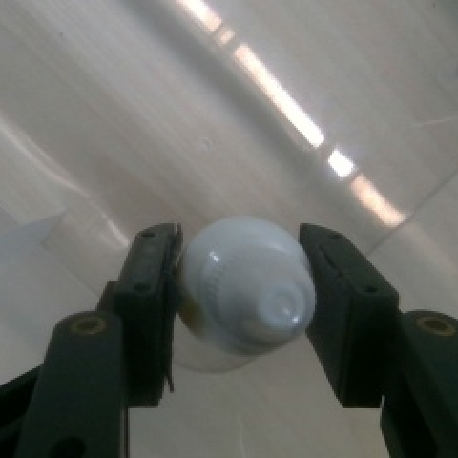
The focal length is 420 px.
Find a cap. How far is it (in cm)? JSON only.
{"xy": [249, 287], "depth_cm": 7.5}
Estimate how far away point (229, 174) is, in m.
0.15
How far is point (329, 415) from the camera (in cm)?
17.6
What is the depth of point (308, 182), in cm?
15.6
